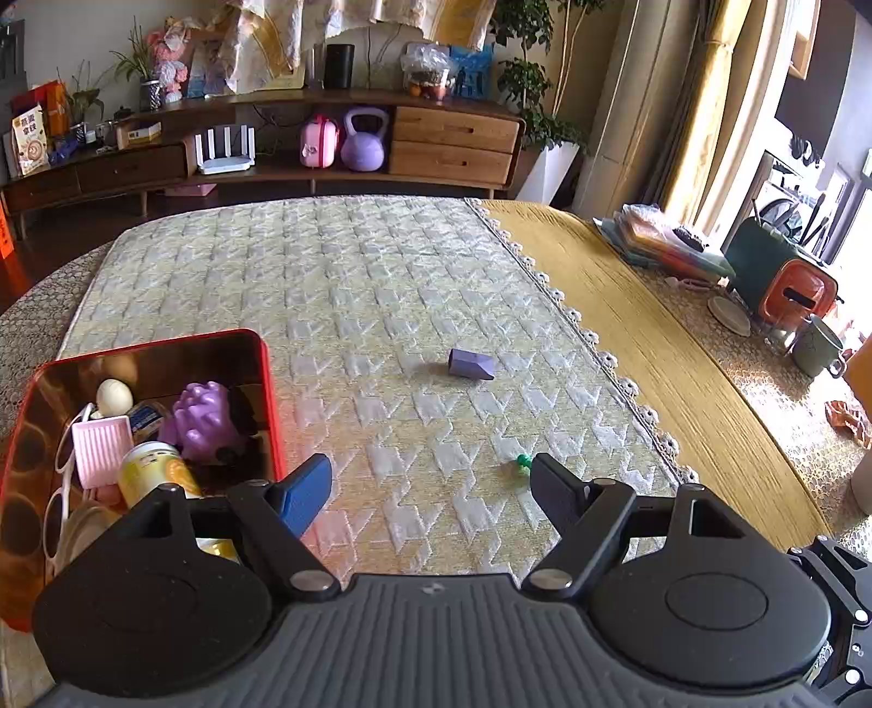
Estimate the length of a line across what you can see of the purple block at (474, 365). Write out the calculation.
Real span ≈ 3.8 cm
Endpoints: (448, 360), (493, 369)
Span in the image = √((493 - 448)² + (369 - 360)²) = 46 px
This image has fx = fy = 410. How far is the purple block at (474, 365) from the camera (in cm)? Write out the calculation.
Distance = focal length × real span / span in the image = 410 × 3.8 / 46 = 33.9 cm
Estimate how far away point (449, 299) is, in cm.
40.2
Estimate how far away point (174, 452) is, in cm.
19.4
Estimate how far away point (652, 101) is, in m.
1.259
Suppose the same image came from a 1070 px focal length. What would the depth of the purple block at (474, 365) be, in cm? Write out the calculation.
Distance = focal length × real span / span in the image = 1070 × 3.8 / 46 = 88.4 cm
